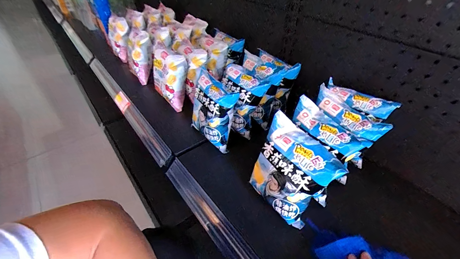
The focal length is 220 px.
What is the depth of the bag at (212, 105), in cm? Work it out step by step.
Opposite edges: (203, 67), (226, 153)
True size ≈ 20.4 cm
Apparent size = √((226 − 203)² + (153 − 67)²) = 89 px
Distance from the camera = focal length × true size / apparent size = 220 × 20.4 / 89 = 50.4 cm
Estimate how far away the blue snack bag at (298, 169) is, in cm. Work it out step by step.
Opposite edges: (274, 114), (348, 173)
True size ≈ 16.0 cm
Apparent size = √((348 − 274)² + (173 − 114)²) = 95 px
Distance from the camera = focal length × true size / apparent size = 220 × 16.0 / 95 = 37.1 cm
